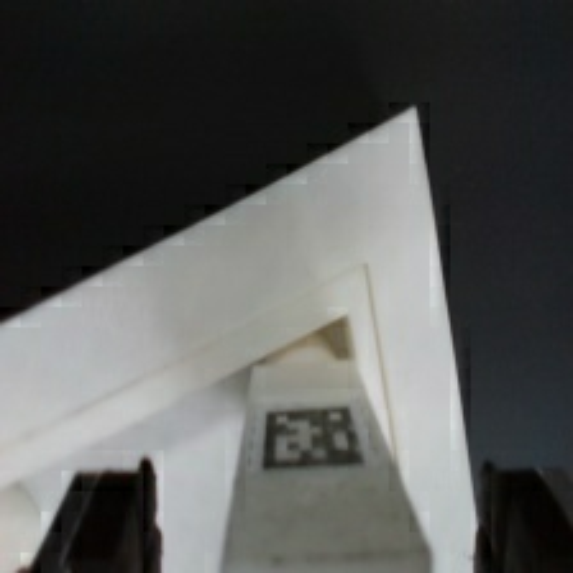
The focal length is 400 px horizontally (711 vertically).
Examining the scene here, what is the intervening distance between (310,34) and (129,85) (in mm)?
62

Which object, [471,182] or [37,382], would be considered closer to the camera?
[37,382]

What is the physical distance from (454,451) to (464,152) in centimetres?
5.9

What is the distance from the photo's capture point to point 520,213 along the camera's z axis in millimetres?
143

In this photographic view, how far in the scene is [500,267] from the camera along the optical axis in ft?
0.472

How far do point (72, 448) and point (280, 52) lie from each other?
0.095 metres

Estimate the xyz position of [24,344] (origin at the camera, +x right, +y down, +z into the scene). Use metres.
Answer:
(-0.076, 0.010, 0.116)

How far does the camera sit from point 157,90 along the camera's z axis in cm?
13.8

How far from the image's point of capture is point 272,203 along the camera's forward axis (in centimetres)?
11.3

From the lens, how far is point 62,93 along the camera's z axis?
0.452ft

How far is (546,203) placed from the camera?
5.61 inches

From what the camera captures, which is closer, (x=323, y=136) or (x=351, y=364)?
(x=351, y=364)

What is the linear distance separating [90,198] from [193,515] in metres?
0.072

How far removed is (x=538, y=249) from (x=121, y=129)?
0.147 m

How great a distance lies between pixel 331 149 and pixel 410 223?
37mm

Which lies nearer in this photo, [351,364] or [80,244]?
[351,364]

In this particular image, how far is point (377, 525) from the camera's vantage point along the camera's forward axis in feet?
0.207

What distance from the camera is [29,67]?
137 mm

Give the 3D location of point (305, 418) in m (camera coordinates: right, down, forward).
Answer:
(0.003, 0.016, 0.085)

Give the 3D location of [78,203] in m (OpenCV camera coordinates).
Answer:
(-0.074, -0.015, 0.140)

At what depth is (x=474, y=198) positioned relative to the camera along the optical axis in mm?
142
